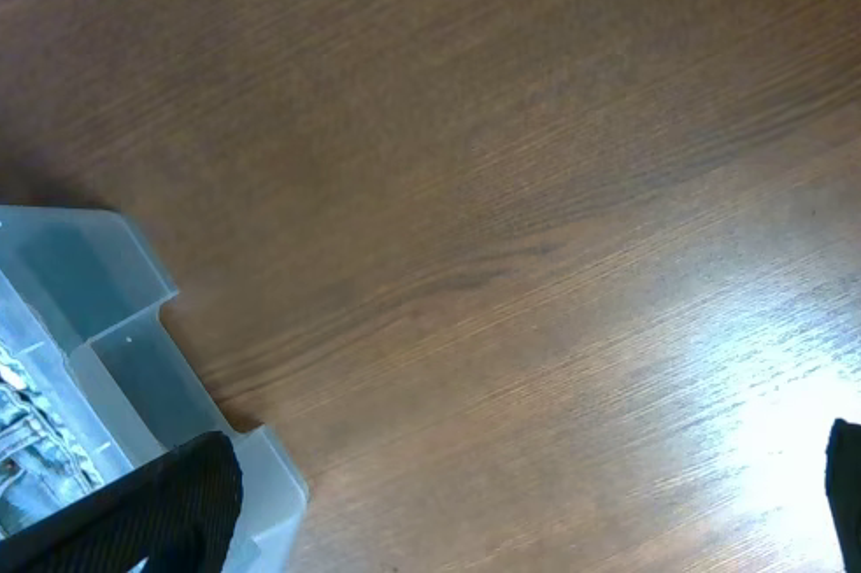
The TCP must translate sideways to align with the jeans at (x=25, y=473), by 24.2 centimetres to the left.
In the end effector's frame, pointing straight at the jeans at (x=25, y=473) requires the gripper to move down.
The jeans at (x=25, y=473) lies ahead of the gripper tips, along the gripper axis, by 13.7 centimetres.
